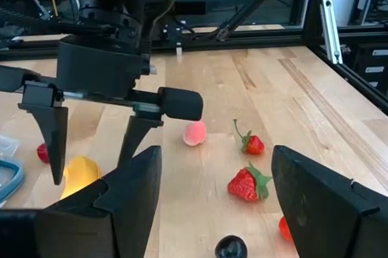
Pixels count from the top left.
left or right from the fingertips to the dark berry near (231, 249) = right
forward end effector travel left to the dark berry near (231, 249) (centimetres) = 6.8
